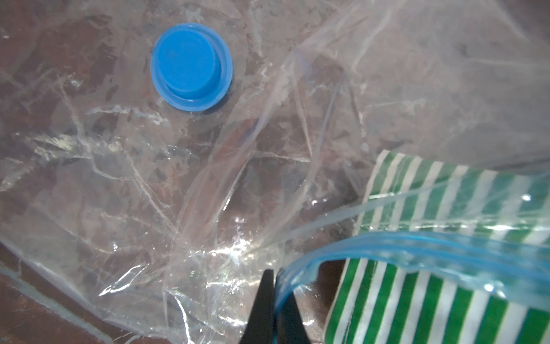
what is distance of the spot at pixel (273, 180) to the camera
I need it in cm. 13.6 cm
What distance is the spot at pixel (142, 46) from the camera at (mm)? 129 mm
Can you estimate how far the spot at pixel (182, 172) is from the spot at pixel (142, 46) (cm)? 8.4 cm
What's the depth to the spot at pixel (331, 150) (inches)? 5.4 in
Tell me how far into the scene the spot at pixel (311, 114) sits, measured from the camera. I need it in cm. 13.7 cm
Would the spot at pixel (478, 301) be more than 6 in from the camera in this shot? no
